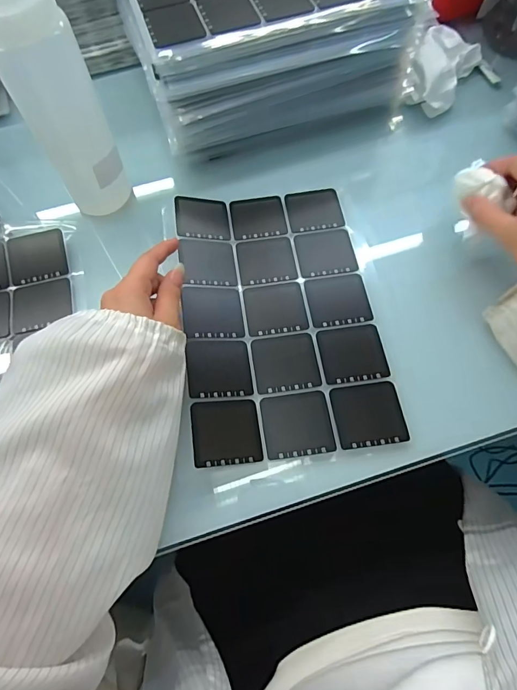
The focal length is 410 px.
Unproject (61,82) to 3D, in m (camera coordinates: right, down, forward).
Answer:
(-0.151, -0.201, 0.287)

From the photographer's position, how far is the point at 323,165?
0.507 m

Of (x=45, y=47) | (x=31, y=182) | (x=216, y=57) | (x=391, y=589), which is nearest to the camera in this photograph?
(x=45, y=47)

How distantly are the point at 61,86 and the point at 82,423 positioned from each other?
0.254 metres

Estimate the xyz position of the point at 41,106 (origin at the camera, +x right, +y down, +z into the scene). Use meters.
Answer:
(-0.172, -0.188, 0.296)

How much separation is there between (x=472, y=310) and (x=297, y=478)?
220 millimetres

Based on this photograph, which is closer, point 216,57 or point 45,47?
point 45,47

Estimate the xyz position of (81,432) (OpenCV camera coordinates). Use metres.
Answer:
(-0.117, 0.056, 0.269)

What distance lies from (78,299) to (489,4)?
0.623m

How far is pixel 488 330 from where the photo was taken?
374mm

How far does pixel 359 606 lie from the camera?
0.414 metres

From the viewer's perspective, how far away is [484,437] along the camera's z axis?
1.129 ft

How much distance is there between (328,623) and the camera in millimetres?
404

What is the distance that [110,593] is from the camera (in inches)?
10.62

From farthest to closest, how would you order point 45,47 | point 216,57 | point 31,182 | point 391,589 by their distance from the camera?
point 31,182, point 391,589, point 216,57, point 45,47

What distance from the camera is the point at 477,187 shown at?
0.365m

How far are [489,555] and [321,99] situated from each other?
0.471 m

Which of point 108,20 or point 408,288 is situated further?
point 108,20

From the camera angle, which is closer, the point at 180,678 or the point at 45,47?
the point at 45,47

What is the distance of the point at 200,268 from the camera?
380 millimetres

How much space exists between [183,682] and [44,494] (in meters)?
0.200

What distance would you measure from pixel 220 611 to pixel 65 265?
1.206ft

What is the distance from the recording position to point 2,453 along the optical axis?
272 mm
